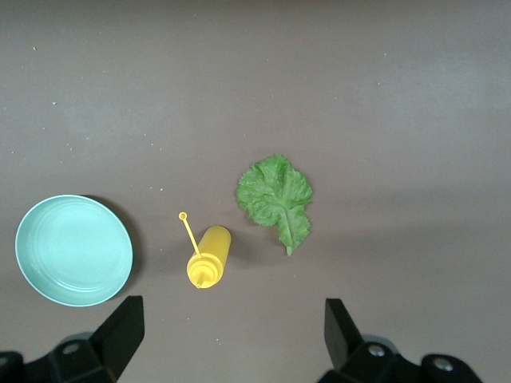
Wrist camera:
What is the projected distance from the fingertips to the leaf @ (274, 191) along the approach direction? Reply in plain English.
The approach-axis offset between the TCP and the leaf @ (274, 191) is 36.1 centimetres.
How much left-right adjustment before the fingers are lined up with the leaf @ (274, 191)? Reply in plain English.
The left/right displacement of the leaf @ (274, 191) relative to the tool tip is 4.2 centimetres to the right.
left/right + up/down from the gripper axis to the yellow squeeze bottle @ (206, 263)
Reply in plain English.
The alignment correction needed for the yellow squeeze bottle @ (206, 263) in the gripper's frame is 5.2 centimetres to the left and 5.7 centimetres down.
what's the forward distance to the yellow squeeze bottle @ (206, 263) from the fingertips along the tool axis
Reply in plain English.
Projected onto the approach axis, the distance from the fingertips to the yellow squeeze bottle @ (206, 263) comes to 22.6 centimetres.
